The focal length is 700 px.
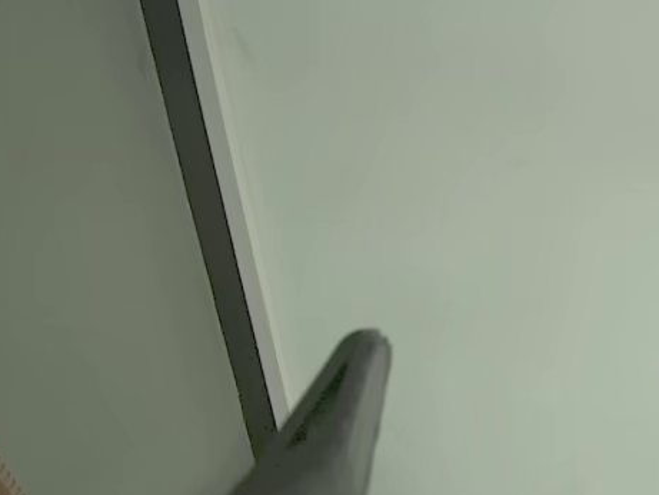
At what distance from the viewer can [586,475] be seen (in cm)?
81.0

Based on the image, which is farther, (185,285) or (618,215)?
(185,285)

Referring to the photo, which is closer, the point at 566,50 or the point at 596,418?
the point at 566,50

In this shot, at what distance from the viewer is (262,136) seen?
2.628 ft

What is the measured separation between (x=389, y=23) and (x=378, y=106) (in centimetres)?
8.2

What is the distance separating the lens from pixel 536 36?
0.66m

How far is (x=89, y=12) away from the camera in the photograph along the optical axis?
72.2 centimetres

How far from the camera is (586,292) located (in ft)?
2.38

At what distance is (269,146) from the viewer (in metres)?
0.80

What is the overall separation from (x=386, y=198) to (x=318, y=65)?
152 millimetres

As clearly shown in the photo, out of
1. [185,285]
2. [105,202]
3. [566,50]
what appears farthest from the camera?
[185,285]

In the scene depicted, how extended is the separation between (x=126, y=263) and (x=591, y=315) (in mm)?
487

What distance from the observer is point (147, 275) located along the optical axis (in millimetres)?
797

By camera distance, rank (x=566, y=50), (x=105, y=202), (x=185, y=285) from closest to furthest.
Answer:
(x=566, y=50)
(x=105, y=202)
(x=185, y=285)

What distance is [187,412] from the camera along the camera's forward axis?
85.7cm

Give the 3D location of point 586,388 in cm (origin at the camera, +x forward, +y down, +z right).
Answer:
(76.7, 16.4, 29.6)

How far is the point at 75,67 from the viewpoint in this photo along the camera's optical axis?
2.326ft

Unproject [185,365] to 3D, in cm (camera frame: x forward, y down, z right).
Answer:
(85.3, 13.6, -15.8)

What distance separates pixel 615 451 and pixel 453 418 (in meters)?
0.20

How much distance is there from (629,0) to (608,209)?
0.20 meters

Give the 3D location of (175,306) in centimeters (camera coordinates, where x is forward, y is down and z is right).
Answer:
(84.1, 6.8, -16.5)

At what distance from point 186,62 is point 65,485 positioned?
430 millimetres

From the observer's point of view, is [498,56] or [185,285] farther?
[185,285]
